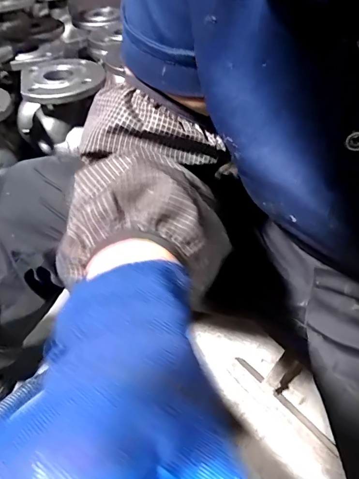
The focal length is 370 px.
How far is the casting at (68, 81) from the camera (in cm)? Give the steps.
Edges: (20, 89), (105, 72)
Real size ≈ 15.2 cm
Size in the image = √((105 − 20)² + (89 − 72)²) = 87 px
Distance = focal length × real size ÷ size in the image = 370 × 15.2 ÷ 87 = 64.6 cm
